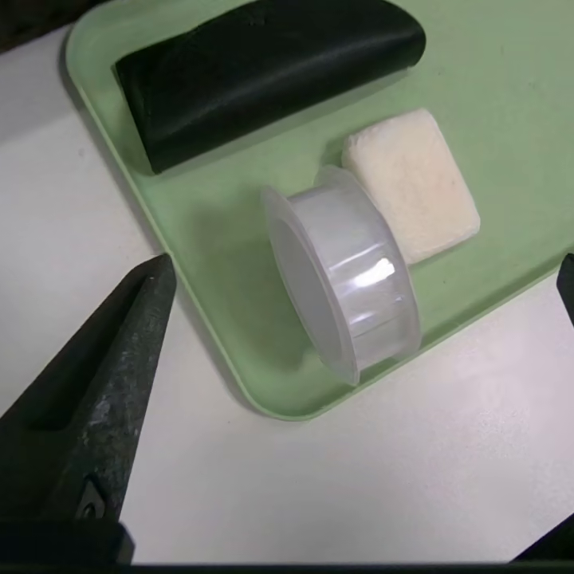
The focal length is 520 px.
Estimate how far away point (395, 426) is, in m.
0.32
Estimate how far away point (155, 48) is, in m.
0.29
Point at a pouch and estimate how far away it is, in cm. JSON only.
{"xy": [261, 76], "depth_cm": 28.0}
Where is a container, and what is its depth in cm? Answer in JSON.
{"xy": [342, 272], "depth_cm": 21.4}
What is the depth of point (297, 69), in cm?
28.6
